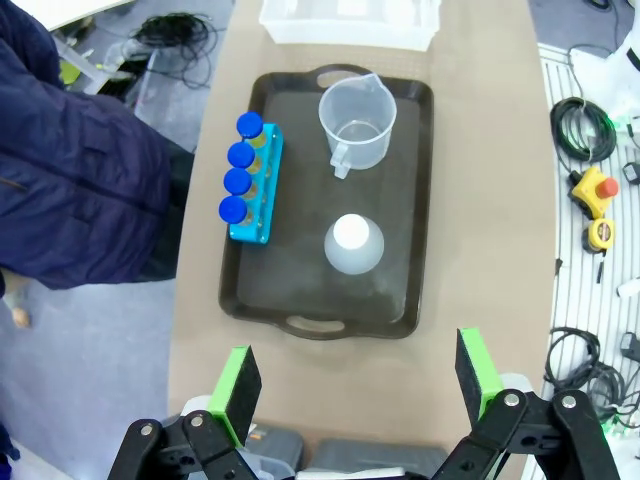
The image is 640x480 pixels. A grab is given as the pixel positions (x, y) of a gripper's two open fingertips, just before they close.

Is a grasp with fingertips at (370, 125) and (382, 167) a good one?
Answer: Yes

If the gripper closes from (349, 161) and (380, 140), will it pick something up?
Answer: No

